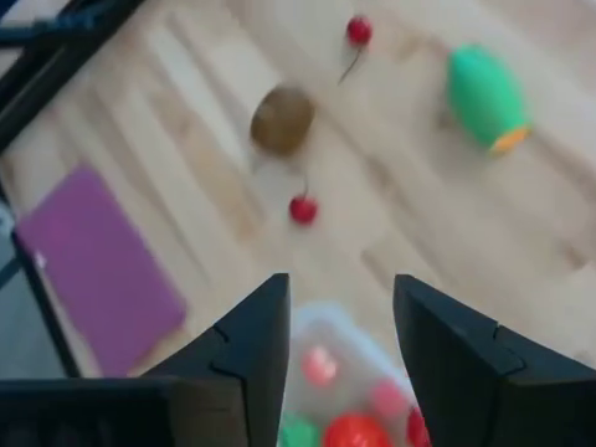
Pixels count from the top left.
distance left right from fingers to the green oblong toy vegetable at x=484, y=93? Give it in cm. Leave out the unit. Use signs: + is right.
11.9
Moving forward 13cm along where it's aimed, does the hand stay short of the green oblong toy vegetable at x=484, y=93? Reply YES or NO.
YES.
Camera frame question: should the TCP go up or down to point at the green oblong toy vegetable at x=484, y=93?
up
